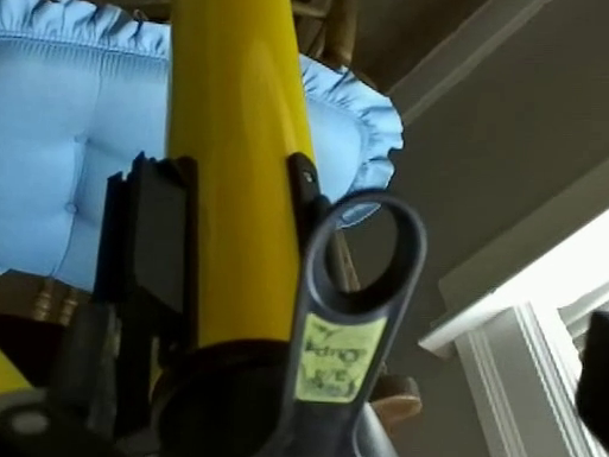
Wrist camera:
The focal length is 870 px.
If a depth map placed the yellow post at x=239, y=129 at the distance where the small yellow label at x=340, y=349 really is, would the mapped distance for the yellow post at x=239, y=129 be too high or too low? too low
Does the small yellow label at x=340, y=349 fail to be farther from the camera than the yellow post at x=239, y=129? yes
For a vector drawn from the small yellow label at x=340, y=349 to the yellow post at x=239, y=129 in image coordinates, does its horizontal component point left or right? left
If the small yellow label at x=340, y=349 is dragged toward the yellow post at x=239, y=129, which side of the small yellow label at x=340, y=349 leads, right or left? left
